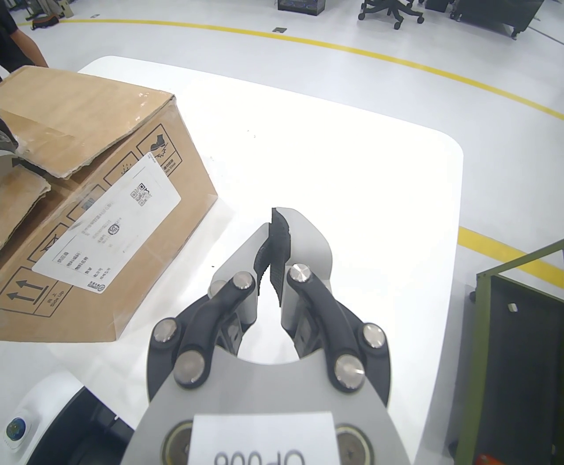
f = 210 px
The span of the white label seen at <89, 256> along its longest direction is 127 millimeters.
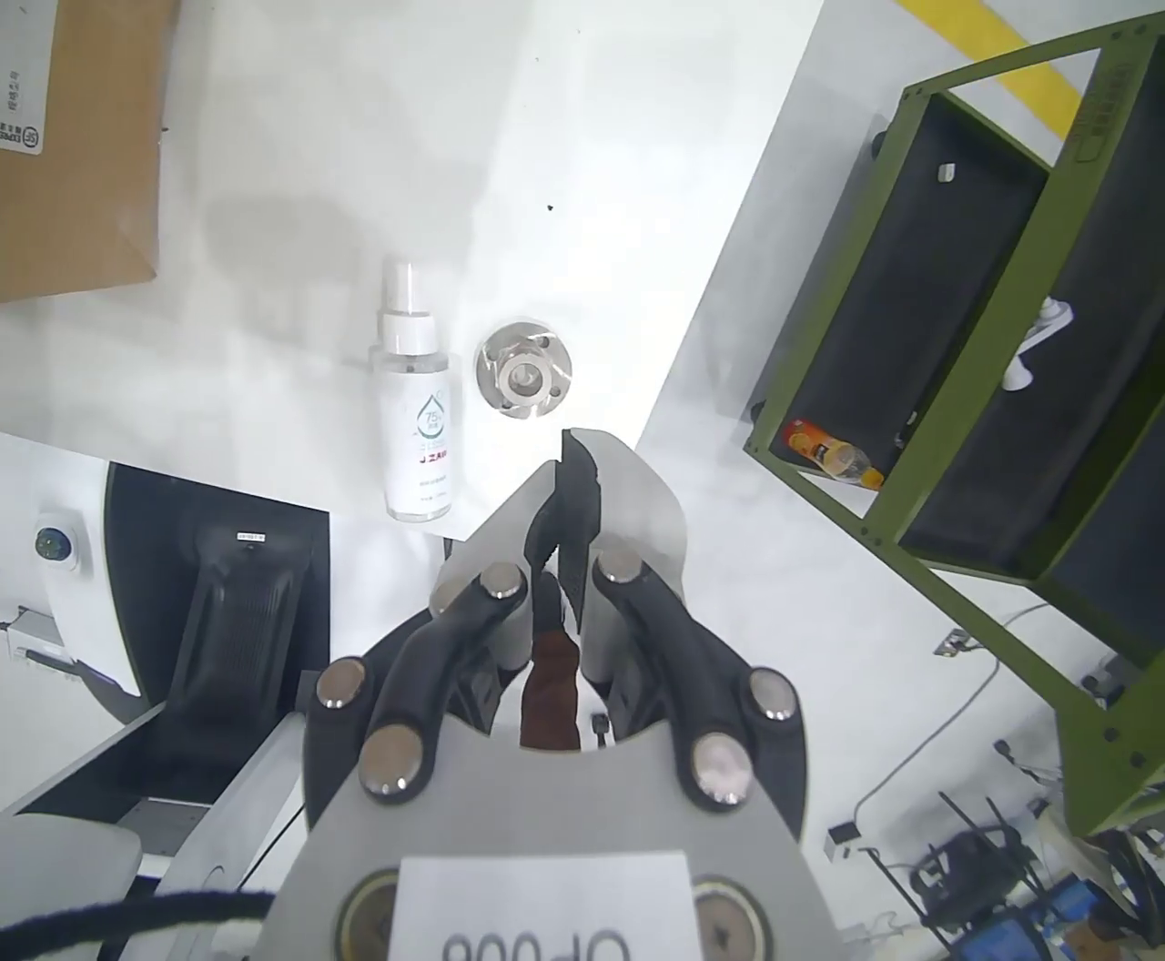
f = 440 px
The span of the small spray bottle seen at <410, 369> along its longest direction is 143 millimeters.
